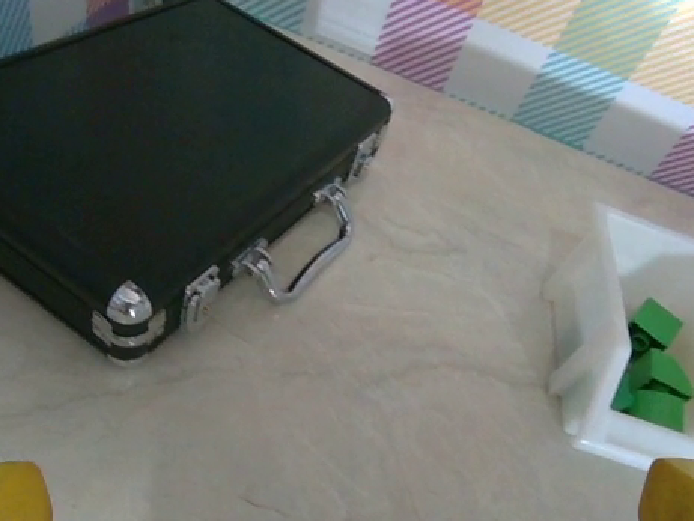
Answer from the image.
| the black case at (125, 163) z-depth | 13.6 inches |
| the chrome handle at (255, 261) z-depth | 14.7 inches |
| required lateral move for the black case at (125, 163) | left |
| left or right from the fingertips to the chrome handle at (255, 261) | left |
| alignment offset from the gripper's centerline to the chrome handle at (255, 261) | left: 2.1 inches; down: 3.4 inches |
